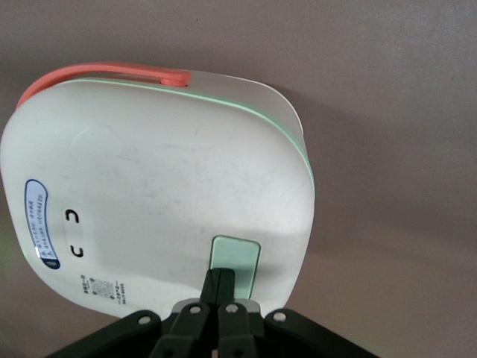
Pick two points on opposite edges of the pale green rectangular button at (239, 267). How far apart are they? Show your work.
True span ≈ 2.6 cm
Opposite edges: (210, 262), (256, 271)
Span in pixels = √((256 − 210)² + (271 − 262)²) = 47 px
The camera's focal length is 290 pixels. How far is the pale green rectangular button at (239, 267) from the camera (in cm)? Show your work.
Distance from the camera = focal length × true span / span in pixels = 290 × 2.6 / 47 = 16.0 cm
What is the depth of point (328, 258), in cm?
36.2
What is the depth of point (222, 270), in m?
0.150
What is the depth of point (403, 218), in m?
0.323
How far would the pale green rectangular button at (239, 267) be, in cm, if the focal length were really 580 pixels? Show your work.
Distance from the camera = focal length × true span / span in pixels = 580 × 2.6 / 47 = 32.1 cm
